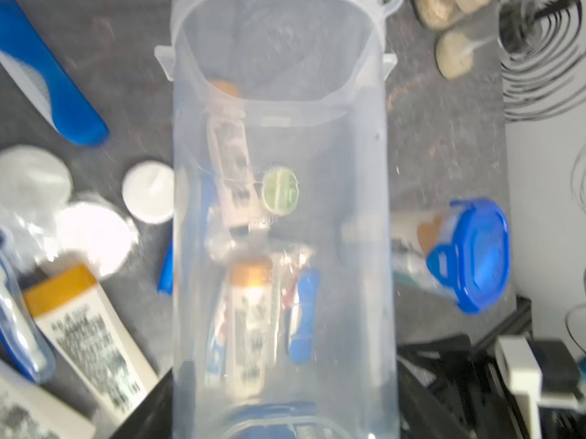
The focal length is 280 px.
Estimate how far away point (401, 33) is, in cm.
39.2
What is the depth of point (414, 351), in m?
0.332
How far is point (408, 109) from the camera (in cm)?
40.3
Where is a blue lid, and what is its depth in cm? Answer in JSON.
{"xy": [475, 272], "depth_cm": 22.3}
